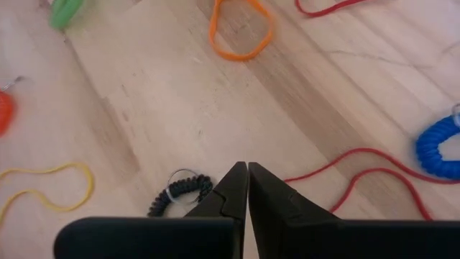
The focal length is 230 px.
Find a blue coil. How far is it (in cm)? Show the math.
Position in the image: (440, 167)
Endpoints: (437, 122), (437, 175)
Apparent size = 175 - 122 = 53 px
Real size ~ 3.3 cm
Distance from the camera = focal length * real size / apparent size = 230 * 3.3 / 53 = 14.3 cm
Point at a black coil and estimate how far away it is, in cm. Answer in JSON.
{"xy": [187, 185], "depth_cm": 15.9}
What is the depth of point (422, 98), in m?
0.15
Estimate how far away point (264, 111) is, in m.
0.17
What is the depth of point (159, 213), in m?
0.16
